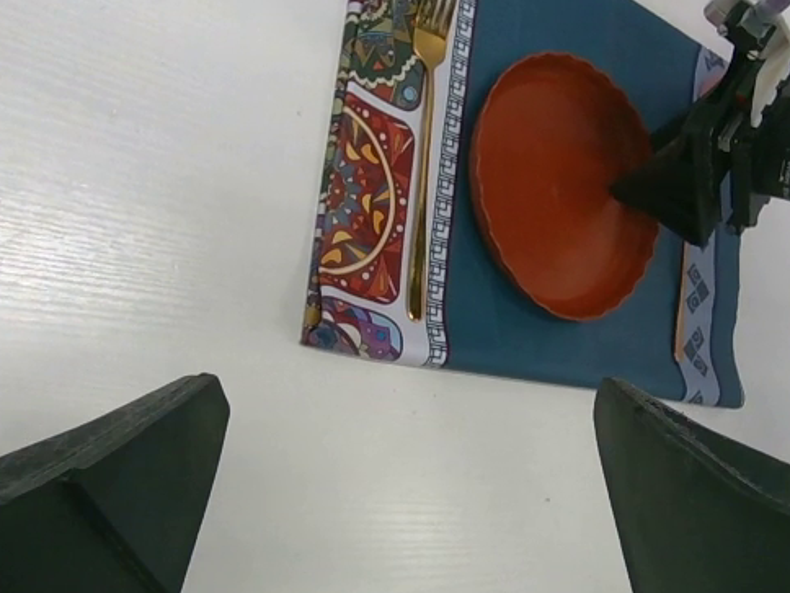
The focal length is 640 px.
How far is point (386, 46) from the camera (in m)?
0.358
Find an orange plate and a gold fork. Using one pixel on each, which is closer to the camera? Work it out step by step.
Orange plate: pixel (559, 188), depth ≈ 43.4 cm
Gold fork: pixel (423, 149), depth ≈ 37.2 cm
Depths: 37.2 < 43.4
Answer: gold fork
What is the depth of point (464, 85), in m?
0.393
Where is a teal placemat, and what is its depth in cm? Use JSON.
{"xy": [583, 18], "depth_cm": 45.5}
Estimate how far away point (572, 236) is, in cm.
44.0
